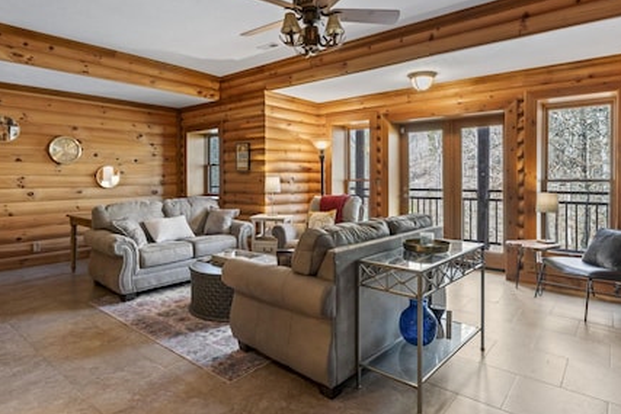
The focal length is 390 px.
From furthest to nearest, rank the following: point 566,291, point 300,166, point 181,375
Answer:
point 300,166, point 566,291, point 181,375

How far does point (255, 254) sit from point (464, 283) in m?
2.57

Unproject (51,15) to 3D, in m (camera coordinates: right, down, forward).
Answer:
(-2.49, -1.87, 3.70)

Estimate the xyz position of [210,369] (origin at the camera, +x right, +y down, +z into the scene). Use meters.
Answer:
(-0.66, 1.07, 2.70)

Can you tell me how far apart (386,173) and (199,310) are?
3.51m

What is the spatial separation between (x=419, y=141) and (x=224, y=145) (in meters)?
3.17

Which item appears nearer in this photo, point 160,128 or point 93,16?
point 93,16

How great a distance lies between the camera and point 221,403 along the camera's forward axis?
7.67ft

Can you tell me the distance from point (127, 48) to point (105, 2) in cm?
147

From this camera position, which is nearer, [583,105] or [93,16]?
[93,16]

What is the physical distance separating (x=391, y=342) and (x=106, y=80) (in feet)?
15.3

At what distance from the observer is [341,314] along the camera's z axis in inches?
91.7

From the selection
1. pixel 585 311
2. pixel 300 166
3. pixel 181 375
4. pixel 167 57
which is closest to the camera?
pixel 181 375

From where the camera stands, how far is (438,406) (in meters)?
2.26

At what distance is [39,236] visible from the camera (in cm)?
580

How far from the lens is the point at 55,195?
5.91m

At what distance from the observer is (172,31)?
403 cm

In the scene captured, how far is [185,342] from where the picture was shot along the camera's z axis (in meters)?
3.13

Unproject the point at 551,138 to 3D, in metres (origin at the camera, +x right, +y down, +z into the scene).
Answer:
(3.00, -0.86, 4.64)

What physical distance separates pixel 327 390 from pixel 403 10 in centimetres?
327

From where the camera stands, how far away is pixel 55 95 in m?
5.70

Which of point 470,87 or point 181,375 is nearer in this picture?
point 181,375

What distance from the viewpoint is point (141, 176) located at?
682 centimetres
